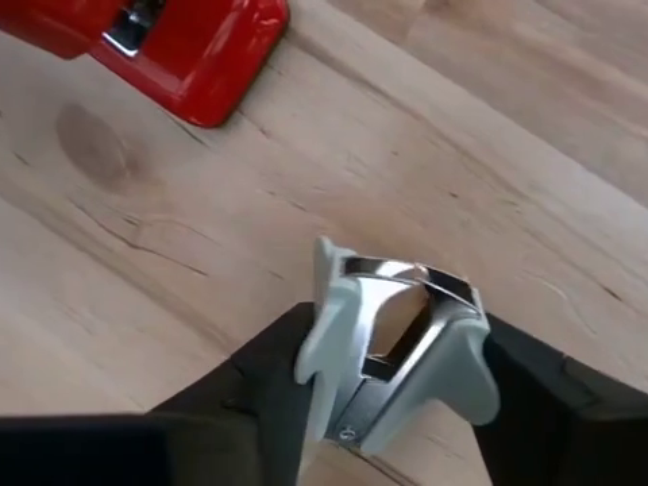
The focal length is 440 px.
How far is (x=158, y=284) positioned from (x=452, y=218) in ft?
0.280

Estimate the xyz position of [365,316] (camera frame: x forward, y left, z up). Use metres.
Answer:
(0.087, -0.008, -0.015)

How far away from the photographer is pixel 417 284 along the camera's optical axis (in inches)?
3.40

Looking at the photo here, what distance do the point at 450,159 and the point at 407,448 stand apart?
78mm

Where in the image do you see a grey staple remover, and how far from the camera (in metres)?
(393, 346), 0.091 metres

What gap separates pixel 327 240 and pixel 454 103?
45 mm

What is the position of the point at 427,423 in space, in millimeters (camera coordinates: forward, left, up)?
(115, -28, -48)

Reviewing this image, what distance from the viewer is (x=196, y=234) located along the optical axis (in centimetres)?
12.4

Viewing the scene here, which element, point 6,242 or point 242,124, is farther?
point 6,242

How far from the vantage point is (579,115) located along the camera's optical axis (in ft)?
0.307

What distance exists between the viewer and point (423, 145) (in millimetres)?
103

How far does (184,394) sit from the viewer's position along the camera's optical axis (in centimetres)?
6.4

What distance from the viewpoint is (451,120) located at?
0.331ft

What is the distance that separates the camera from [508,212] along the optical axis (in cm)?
10.1

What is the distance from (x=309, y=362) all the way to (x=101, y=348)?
8.8cm

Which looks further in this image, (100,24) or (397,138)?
(397,138)

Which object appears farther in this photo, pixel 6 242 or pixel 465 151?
pixel 6 242

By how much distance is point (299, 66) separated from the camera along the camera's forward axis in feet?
0.355
